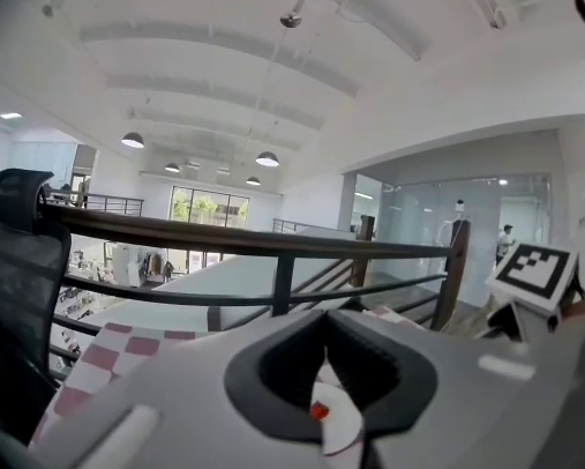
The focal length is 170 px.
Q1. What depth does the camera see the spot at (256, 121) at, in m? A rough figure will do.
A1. 3.89 m.

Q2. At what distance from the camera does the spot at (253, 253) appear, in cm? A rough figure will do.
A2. 54 cm.

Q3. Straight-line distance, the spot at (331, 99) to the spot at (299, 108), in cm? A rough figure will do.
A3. 77 cm.

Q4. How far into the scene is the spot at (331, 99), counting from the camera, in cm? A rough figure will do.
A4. 285 cm.

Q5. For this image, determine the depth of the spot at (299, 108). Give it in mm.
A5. 3287 mm.

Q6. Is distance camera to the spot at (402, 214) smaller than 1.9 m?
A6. No.

